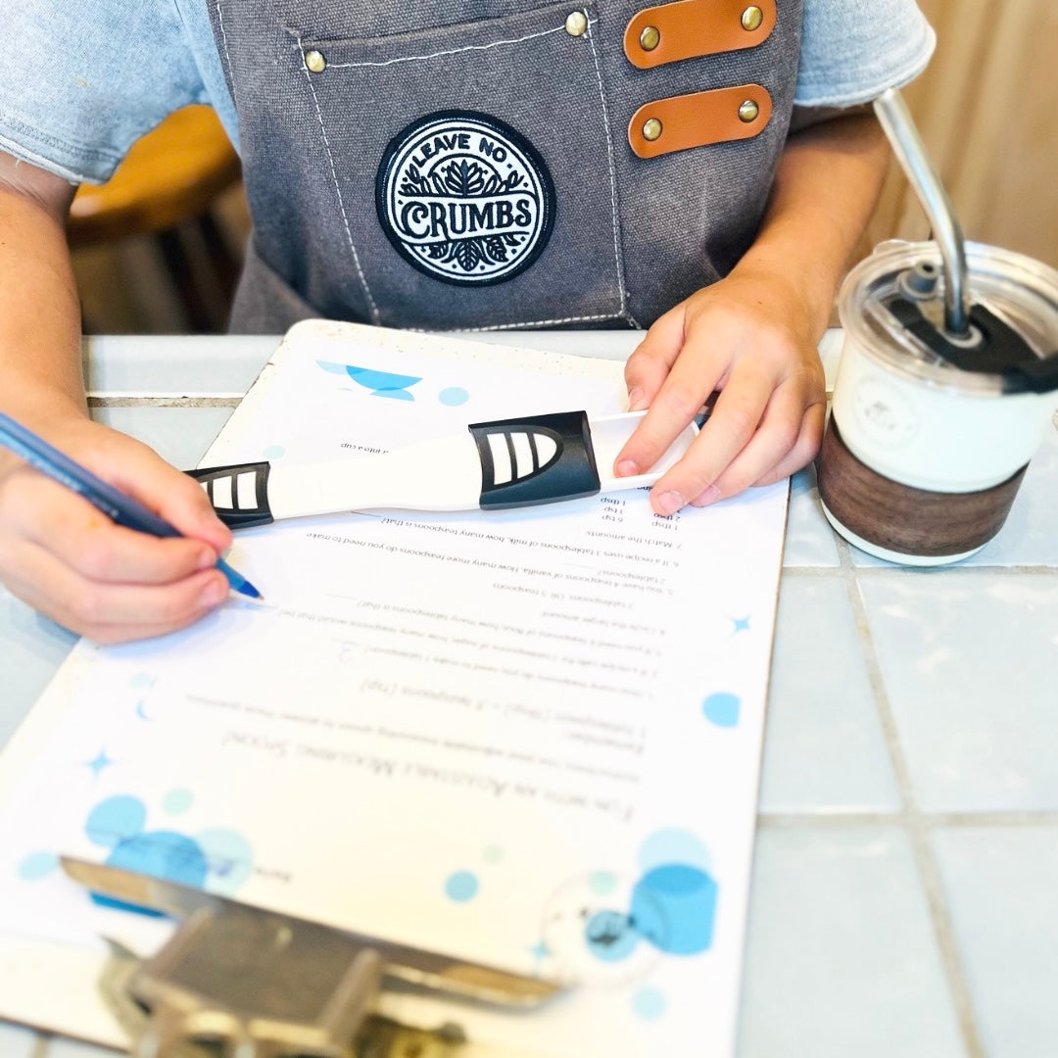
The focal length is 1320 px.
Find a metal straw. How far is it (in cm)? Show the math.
Location: (931, 204)
Endpoints: (889, 88), (969, 331)
Span in pixels = √((969 - 889)² + (331 - 88)²) = 256 px
Actual span ≈ 9.6 cm
Depth = focal length × actual span / span in pixels = 1320 × 9.6 / 256 = 49.5 cm
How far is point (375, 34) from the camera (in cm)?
62.2
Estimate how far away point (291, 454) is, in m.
0.61
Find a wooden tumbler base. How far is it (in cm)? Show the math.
Location: (907, 509)
Endpoints: (820, 486), (997, 530)
Span in pixels = √((997 - 820)² + (530 - 486)²) = 182 px
Actual span ≈ 7.6 cm
Depth = focal length × actual span / span in pixels = 1320 × 7.6 / 182 = 55.1 cm
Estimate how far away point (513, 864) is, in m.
0.47
